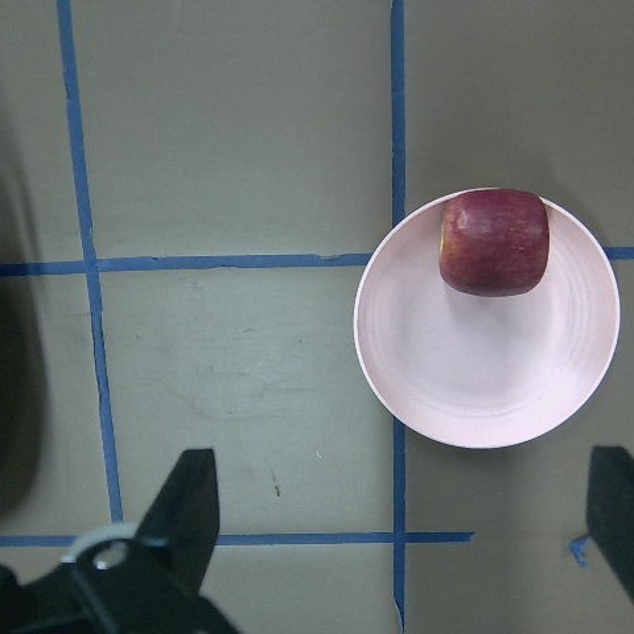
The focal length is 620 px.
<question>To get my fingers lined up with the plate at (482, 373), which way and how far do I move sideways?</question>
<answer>0.082 meters to the right.</answer>
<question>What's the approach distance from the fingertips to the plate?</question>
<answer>Roughly 0.327 meters.</answer>
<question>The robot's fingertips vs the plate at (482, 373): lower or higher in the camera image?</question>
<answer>Lower.</answer>
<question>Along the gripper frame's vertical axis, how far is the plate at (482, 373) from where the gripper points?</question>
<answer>0.076 meters down.</answer>
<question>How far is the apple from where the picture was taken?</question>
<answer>Roughly 0.397 meters.</answer>
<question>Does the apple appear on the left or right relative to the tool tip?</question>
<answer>Right.</answer>
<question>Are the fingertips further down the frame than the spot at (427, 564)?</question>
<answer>No.</answer>
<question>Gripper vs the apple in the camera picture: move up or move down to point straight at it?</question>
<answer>Up.</answer>
